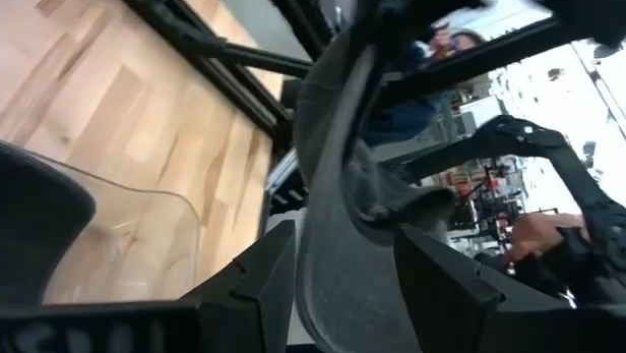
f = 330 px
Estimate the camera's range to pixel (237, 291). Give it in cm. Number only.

6.2

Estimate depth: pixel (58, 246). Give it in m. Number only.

0.287

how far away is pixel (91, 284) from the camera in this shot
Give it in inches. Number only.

12.6

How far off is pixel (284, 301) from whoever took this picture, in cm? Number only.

8.5

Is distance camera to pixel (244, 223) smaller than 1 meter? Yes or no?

yes

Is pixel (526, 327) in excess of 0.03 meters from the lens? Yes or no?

yes

